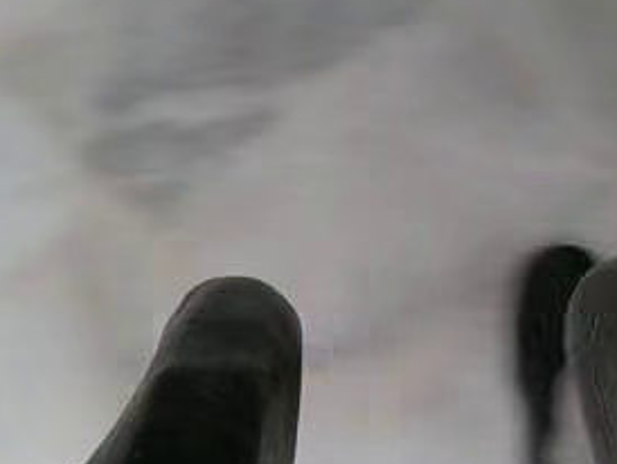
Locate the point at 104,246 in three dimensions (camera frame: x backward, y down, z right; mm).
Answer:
(-639, 11, -139)

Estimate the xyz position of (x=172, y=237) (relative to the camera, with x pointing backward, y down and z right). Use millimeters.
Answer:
(-628, 4, -91)

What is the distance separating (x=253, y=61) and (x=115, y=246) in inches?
6.16

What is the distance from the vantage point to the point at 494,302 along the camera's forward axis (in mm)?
600

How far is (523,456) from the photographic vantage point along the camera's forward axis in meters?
0.60

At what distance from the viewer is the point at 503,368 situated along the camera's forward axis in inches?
23.56

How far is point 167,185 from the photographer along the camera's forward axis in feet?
2.06

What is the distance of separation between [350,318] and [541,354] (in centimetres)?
12.9

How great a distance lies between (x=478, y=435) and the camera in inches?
23.62

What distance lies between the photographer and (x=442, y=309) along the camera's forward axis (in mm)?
604

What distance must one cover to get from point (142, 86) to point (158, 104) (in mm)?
17

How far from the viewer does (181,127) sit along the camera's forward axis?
627mm

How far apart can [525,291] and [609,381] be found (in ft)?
1.72

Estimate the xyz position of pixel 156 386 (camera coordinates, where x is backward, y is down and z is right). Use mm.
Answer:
(-73, 12, -12)

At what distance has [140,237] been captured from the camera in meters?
0.63

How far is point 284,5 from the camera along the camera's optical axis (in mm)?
618
